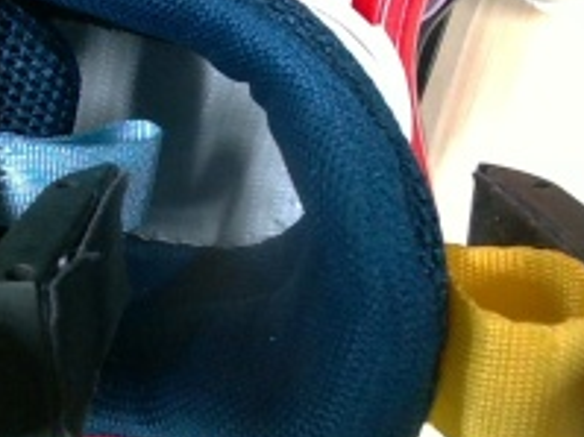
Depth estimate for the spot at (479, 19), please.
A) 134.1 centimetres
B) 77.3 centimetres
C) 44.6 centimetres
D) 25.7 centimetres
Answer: C
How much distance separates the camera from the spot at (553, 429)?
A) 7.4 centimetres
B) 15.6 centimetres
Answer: A
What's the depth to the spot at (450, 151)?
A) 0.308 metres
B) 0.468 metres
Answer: B
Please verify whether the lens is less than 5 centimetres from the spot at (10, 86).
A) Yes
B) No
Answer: B
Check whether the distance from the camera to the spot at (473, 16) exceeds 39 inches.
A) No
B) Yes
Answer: A
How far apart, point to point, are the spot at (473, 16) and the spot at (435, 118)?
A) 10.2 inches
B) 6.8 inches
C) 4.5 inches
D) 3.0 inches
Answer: D
